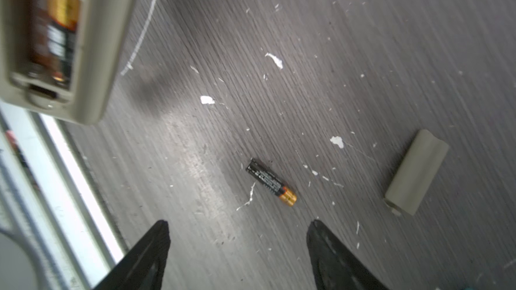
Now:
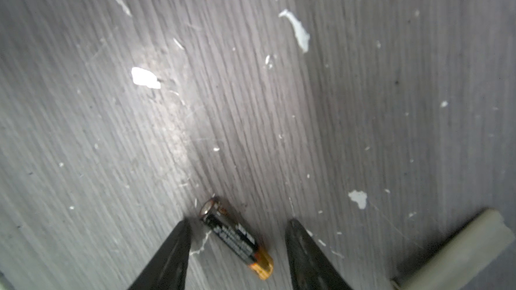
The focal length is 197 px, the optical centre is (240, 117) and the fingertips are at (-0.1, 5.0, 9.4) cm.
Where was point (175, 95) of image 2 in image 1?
[222, 105]
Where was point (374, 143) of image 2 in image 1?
[333, 105]
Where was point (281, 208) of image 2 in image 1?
[293, 158]
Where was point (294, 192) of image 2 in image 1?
[297, 146]
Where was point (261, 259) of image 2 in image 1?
[287, 191]
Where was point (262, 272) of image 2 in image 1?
[290, 199]
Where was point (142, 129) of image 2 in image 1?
[207, 127]
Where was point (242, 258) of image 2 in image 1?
[275, 191]
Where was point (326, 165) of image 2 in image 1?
[311, 125]
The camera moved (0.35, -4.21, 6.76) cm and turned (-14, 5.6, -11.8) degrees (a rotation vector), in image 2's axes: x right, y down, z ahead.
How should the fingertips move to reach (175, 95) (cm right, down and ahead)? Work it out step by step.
In image 1: (222, 105)
Lens distortion: small
Corrected for the turn = (222, 105) rotated by (14, -5.6, 11.8) degrees = (209, 49)
Parallax in y = 49 - 95 = -46 px
Pixels from centre = 49 - 117 = -68 px
Depth = (focal length · move down - pixels from centre · move ahead) / parallax = (197 · (-4.21) - (-68) · 6.76) / (-46) = (-829.37 - (-459.68)) / (-46) = -369.69 / (-46) = 8.0 cm
Right of the camera = (x - centre x) · depth / focal length = (175 - 240) · 8.0 / 197 = -2.6 cm
Down from the camera = (y - centre y) · depth / focal length = (95 - 117) · 8.0 / 197 = -0.9 cm
Offset = (right, down, depth) - fingertips = (-2.6, -0.9, 8.0) - (-0.1, 5.0, 9.4) = (-2.5, -5.9, -1.4) cm
Is that point where the fingertips would close? no
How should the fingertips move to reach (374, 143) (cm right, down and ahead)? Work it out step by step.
In image 1: (333, 105)
Lens distortion: small
Corrected for the turn = (333, 105) rotated by (14, -5.6, 11.8) degrees = (318, 74)
Parallax in y = 74 - 143 = -69 px
Pixels from centre = 74 - 117 = -43 px
Depth = (focal length · move down - pixels from centre · move ahead) / parallax = (197 · (-4.21) - (-43) · 6.76) / (-69) = (-829.37 - (-290.68)) / (-69) = -538.69 / (-69) = 7.8 cm
Right of the camera = (x - centre x) · depth / focal length = (374 - 240) · 7.8 / 197 = 5.3 cm
Down from the camera = (y - centre y) · depth / focal length = (143 - 117) · 7.8 / 197 = 1.0 cm
Offset = (right, down, depth) - fingertips = (5.3, 1.0, 7.8) - (-0.1, 5.0, 9.4) = (5.4, -4.0, -1.6) cm
Is that point where the fingertips would close? no
